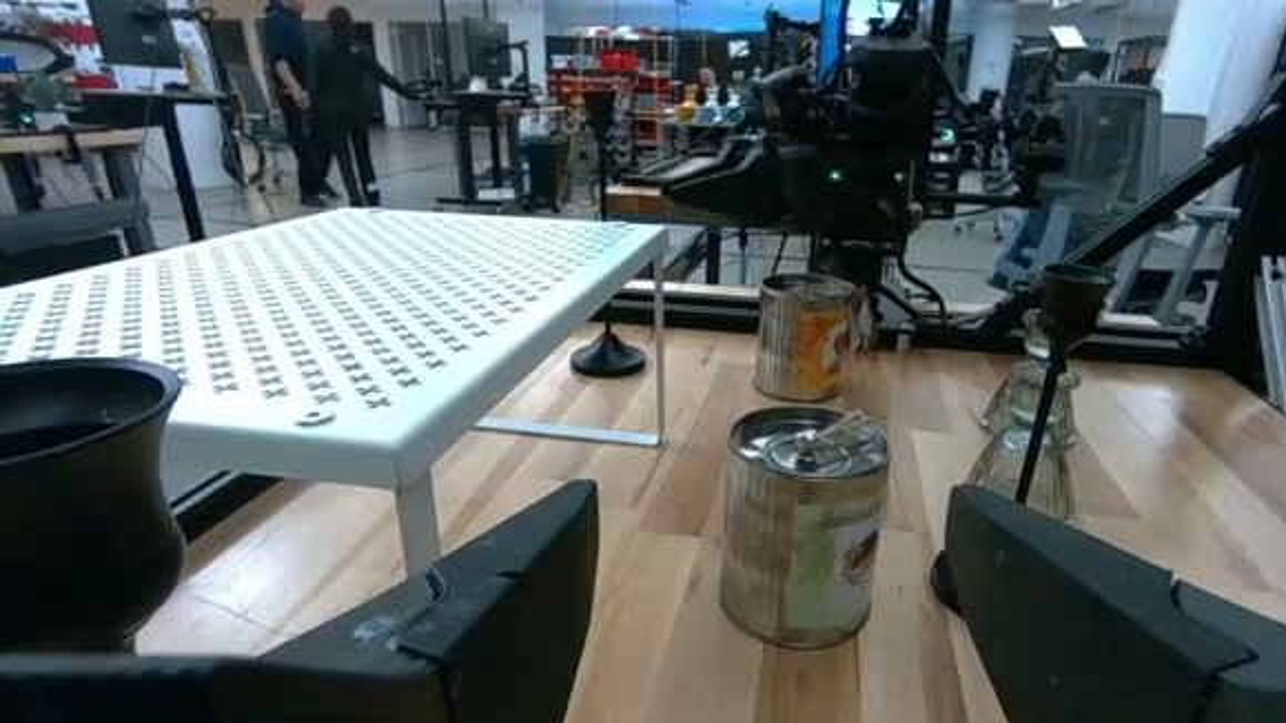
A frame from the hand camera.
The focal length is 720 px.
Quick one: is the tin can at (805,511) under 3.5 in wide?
yep
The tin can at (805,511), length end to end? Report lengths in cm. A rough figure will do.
approx. 11 cm
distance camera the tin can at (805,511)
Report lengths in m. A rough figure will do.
approx. 0.30 m
